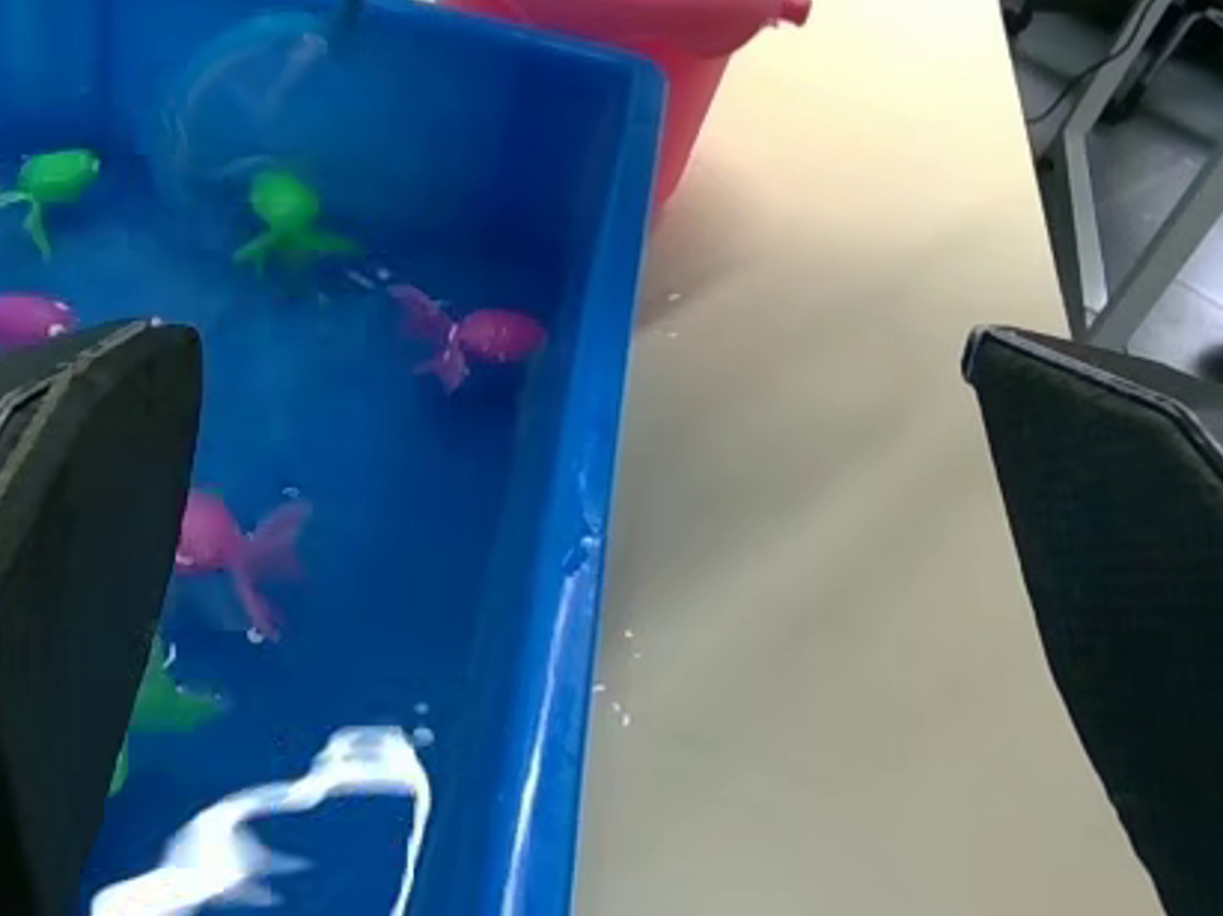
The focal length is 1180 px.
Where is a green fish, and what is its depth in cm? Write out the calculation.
Pixel: (281, 194)
Endpoints: (290, 174), (297, 260)
Apparent size = √((297 - 290)² + (260 - 174)²) = 86 px
True size ≈ 2.4 cm
Depth = focal length · true size / apparent size = 1180 · 2.4 / 86 = 32.9 cm
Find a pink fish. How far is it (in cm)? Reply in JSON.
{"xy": [492, 334], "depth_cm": 30.6}
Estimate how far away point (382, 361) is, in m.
0.297
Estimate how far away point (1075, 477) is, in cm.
8.4
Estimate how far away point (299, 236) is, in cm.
32.4
